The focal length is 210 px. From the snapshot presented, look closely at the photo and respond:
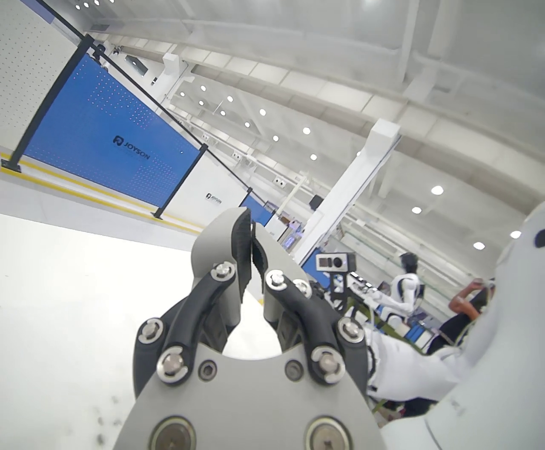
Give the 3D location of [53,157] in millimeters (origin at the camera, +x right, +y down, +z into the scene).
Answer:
(-1733, -598, 1606)

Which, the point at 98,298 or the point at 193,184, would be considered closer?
the point at 98,298

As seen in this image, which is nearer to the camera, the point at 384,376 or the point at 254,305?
the point at 384,376

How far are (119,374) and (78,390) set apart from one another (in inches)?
2.11

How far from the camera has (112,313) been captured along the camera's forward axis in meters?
0.342

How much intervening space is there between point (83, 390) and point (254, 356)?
36.8cm

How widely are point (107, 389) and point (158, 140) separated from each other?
242.8cm

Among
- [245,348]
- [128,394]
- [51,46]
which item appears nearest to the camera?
[128,394]

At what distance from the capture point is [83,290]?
341mm

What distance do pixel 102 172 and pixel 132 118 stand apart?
0.608 metres

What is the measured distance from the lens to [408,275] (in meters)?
2.258

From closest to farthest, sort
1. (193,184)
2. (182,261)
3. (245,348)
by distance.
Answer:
(245,348)
(182,261)
(193,184)

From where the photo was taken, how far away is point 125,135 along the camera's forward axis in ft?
6.331

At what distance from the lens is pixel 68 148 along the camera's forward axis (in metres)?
1.654

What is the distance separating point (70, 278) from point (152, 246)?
0.957ft

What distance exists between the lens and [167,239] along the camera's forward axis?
233.5 cm

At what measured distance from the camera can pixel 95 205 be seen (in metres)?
1.852

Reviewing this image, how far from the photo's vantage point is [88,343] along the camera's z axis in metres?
0.272

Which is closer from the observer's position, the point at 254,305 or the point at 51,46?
the point at 254,305

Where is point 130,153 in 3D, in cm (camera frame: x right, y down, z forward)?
(-131.6, -76.6, 205.1)

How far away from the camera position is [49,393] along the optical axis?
0.623 ft

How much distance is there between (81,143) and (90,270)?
1.976 metres

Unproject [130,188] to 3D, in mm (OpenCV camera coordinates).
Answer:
(-1439, -444, 2255)
